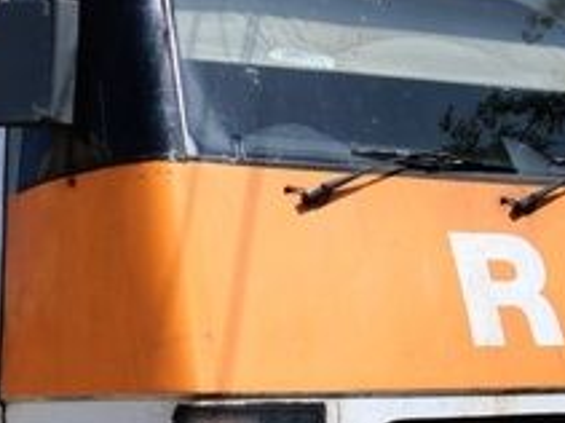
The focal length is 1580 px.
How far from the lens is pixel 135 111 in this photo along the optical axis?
495 centimetres

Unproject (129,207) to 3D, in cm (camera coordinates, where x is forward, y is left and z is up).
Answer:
(485, 47, 1)

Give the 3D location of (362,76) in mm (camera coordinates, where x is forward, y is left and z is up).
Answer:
(5440, -273, 464)

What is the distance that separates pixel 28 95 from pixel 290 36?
3.03 ft

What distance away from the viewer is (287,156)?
5.08 m

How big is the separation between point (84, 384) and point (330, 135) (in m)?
1.15

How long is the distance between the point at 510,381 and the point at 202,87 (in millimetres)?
1371

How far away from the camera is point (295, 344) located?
4815 millimetres

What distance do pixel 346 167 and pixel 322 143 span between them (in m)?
0.11

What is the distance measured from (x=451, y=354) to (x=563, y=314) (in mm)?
485

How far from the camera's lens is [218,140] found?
4.98 meters

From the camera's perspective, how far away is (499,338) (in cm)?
522

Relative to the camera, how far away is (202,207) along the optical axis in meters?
4.82

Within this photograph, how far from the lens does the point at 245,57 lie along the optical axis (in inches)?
205

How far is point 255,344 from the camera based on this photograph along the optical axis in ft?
15.5

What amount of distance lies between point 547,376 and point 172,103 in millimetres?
1520

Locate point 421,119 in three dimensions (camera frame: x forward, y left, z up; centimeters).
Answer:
(551, -48, 32)

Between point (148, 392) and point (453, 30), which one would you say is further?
point (453, 30)

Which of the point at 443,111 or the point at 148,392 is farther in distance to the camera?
the point at 443,111

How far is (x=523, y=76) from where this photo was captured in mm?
5850
